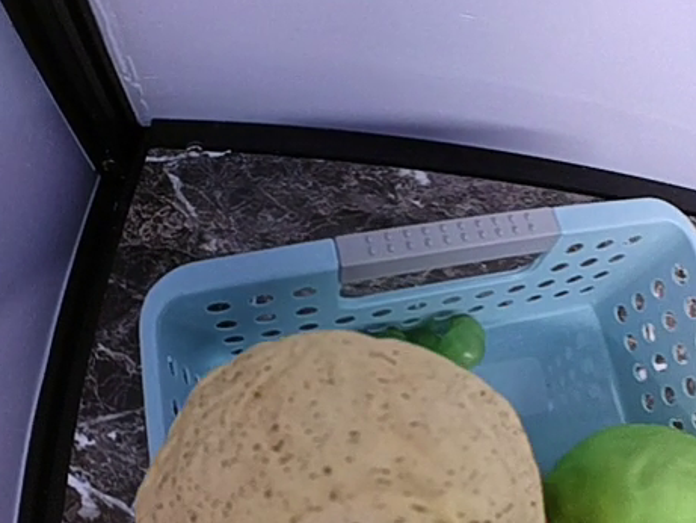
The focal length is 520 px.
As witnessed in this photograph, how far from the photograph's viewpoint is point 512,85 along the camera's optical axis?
0.261 meters

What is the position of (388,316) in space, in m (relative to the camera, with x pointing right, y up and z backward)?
(0.017, -0.022, -0.209)

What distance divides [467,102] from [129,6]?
19.1 cm

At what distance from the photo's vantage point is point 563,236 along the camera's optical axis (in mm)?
174

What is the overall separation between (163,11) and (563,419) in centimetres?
28.3

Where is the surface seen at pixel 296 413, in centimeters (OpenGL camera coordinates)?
(-0.7, -1.9, -6.4)

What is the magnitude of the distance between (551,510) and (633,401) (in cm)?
7.9

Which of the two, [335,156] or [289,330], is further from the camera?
[335,156]

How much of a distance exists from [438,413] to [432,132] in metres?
0.259

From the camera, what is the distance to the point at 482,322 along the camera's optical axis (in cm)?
23.6

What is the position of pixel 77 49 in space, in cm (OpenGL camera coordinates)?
(-14.0, 11.2, -22.9)

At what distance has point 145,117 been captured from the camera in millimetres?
311

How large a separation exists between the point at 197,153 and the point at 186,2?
86 millimetres

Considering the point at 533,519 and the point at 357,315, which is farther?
the point at 357,315

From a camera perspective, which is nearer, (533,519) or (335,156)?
(533,519)

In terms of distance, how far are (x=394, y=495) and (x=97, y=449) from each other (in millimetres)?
204

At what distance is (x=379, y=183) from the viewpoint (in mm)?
276

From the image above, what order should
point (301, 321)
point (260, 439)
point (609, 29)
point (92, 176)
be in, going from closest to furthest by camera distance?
point (260, 439)
point (301, 321)
point (609, 29)
point (92, 176)

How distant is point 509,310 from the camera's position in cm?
23.1

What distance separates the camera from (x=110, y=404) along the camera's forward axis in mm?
219

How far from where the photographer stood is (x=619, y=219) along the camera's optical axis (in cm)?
17.7

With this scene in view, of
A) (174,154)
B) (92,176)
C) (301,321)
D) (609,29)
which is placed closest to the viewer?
(301,321)

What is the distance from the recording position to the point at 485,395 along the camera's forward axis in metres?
0.075
